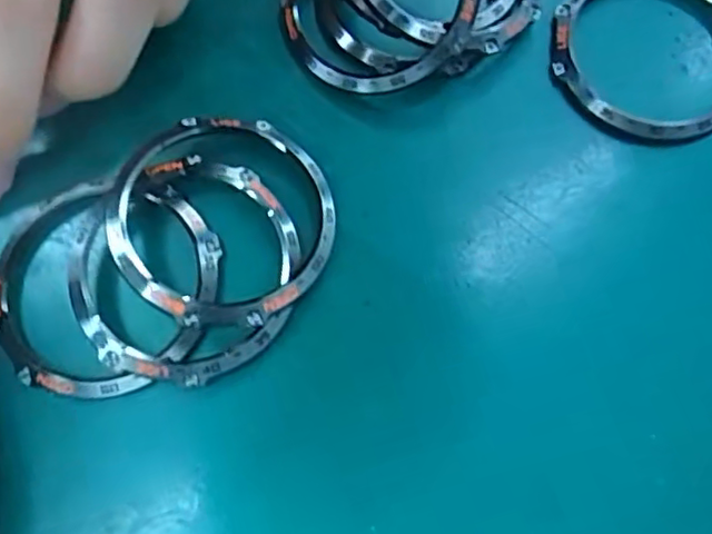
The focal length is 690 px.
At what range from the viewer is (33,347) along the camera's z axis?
5.73 inches

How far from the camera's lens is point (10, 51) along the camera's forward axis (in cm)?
13.1

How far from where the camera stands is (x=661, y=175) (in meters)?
0.342

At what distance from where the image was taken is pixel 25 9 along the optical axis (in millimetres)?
128

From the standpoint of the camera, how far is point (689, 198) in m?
0.323

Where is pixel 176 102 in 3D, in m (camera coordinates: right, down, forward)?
(-0.043, -0.039, 0.160)

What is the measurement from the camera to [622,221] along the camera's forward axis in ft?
1.224

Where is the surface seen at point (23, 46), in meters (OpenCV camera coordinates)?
(-0.065, -0.043, 0.131)

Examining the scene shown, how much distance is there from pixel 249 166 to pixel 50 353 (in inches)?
2.23

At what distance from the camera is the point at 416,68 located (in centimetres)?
15.0

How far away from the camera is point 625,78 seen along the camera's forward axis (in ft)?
0.612

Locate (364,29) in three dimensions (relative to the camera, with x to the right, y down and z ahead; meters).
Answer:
(0.002, -0.057, 0.160)

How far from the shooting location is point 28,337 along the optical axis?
0.146m

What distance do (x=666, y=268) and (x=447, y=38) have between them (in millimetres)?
251
